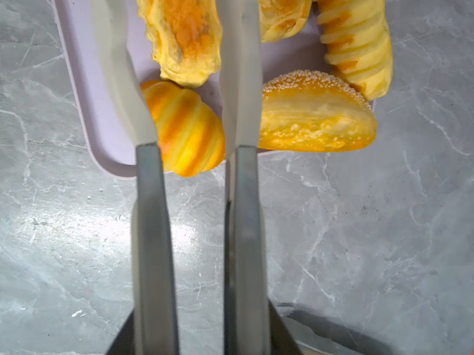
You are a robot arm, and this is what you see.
[request] An arrow drawn on the photo from the long loaf to the sesame bun seen at column 314, row 119 points which way horizontally, left or right?
[reply] Right.
[request] If your eyes travel up the frame, which of the long loaf or the round striped bun seen at column 187, row 137 is the final one they meet?
[reply] The long loaf.
[request] If you stood facing the lens, would the sesame bun seen at column 314, row 119 be on your right compared to the long loaf?
[reply] No.
[request] Cropping in from just one edge, from which edge, top or bottom, would the long loaf survive longer than the sesame bun seen at column 314, row 119?
[reply] Bottom.
